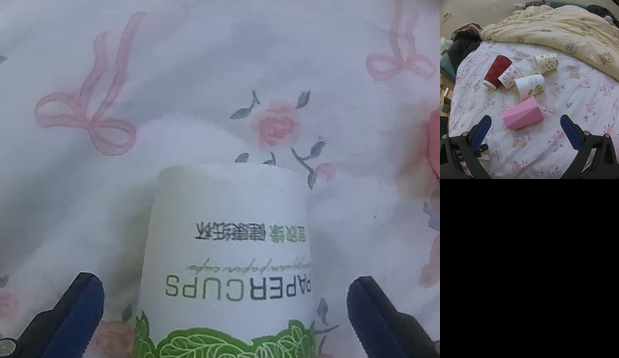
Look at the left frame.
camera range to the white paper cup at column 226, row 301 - 0.092 m.
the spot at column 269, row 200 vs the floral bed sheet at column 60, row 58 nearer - The spot at column 269, row 200.
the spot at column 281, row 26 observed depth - 0.149 m.
